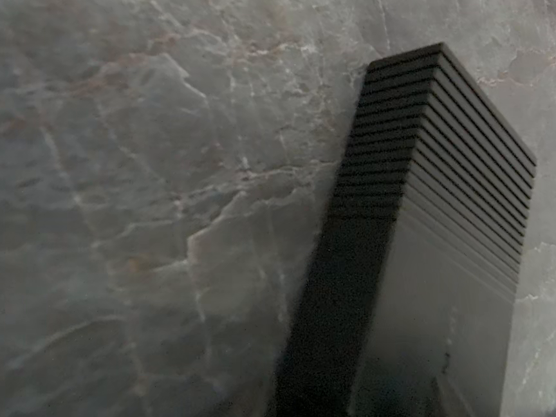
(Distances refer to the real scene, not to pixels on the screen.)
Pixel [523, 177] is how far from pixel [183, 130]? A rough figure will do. 11 cm.
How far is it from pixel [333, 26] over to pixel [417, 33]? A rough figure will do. 4 cm.
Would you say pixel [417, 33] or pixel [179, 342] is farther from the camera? Pixel [417, 33].
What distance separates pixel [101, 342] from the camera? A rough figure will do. 9 cm.
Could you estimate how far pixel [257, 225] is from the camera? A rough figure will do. 11 cm.
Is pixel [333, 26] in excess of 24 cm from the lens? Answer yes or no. No.
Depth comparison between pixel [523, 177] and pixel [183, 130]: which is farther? Pixel [523, 177].
